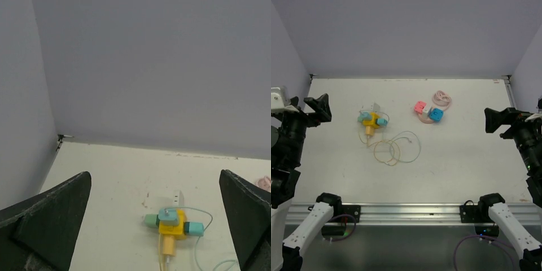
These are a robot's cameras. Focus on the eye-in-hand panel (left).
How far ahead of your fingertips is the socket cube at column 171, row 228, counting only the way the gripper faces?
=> 4.2 inches.
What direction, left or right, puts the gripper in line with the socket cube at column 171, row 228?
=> Right.
